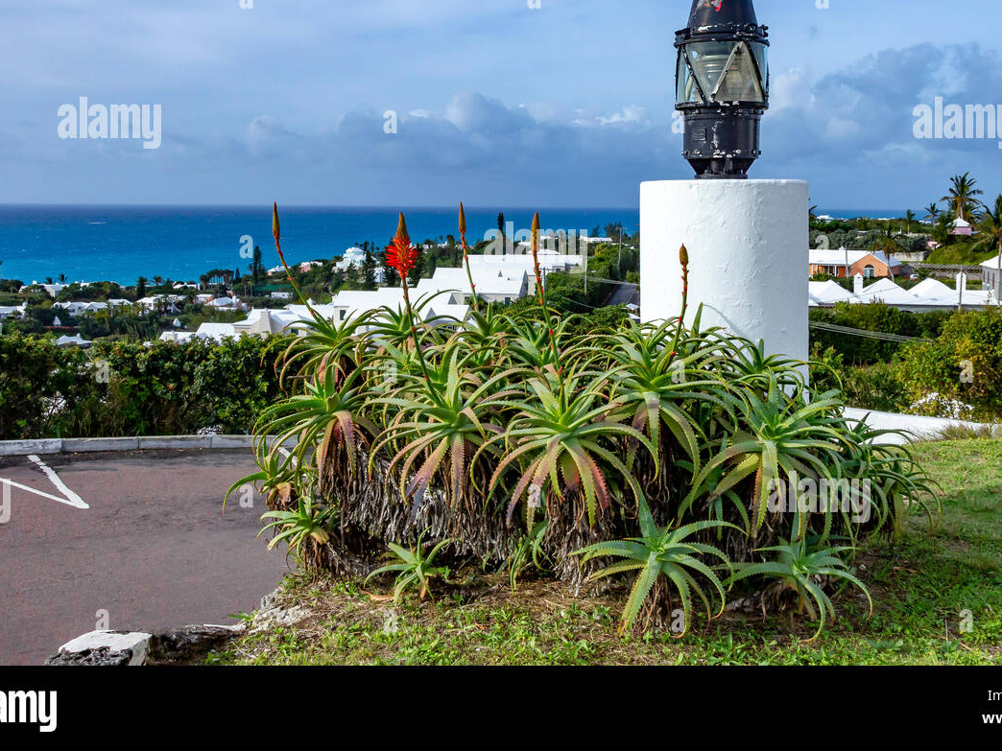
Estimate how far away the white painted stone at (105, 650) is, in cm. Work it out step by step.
Edges: (51, 656), (148, 655)
Actual span: about 39.1 cm
Span in pixels = sqrt((148 - 51)^2 + (656 - 655)^2) = 97 px
Focal length: about 850 px
Depth = focal length * actual span / span in pixels = 850 * 39.1 / 97 = 342.6 cm
